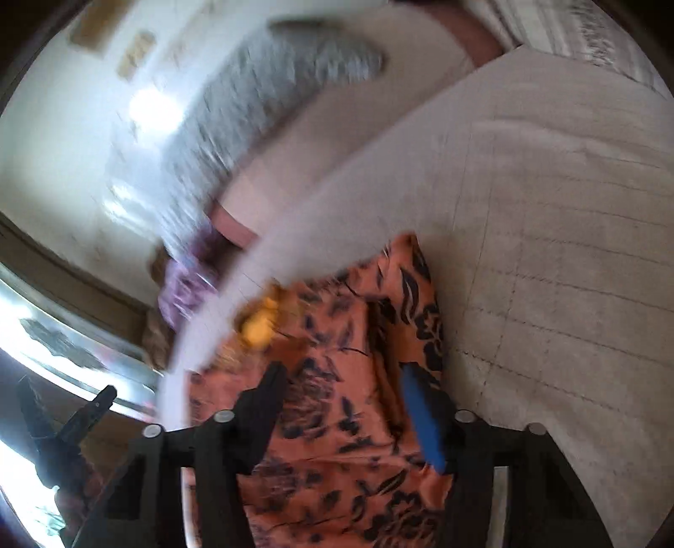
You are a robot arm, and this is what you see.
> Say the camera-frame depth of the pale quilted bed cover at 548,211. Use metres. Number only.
0.155
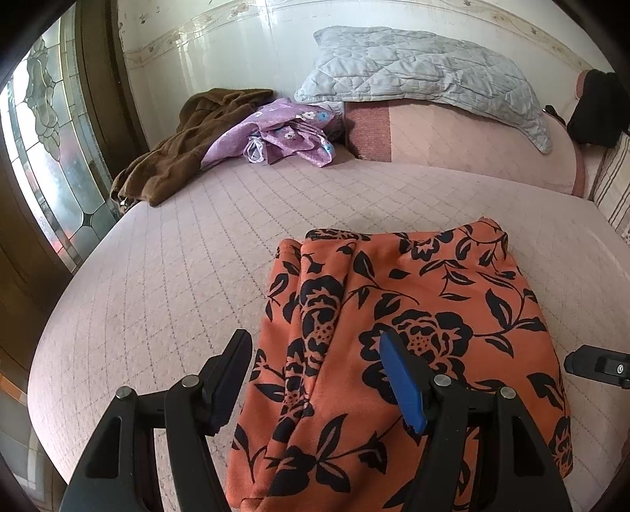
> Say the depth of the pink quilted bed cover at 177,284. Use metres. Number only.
0.262
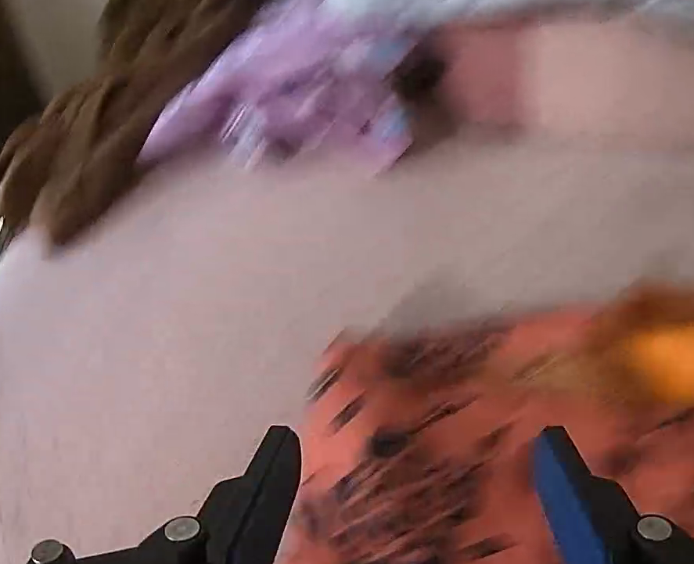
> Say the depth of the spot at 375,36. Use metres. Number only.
0.426
